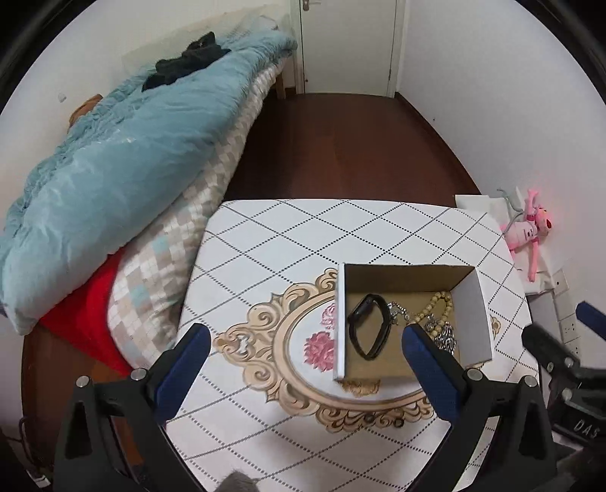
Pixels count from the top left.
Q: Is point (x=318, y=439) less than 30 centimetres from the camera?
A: yes
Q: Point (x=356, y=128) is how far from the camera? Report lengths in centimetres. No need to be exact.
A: 134 centimetres
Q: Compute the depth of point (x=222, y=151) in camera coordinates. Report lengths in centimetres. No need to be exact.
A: 49 centimetres
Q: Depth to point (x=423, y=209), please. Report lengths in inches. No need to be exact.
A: 15 inches
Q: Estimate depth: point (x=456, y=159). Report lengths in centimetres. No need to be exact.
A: 105 centimetres
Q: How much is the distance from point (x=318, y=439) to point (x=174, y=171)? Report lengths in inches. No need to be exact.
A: 17 inches
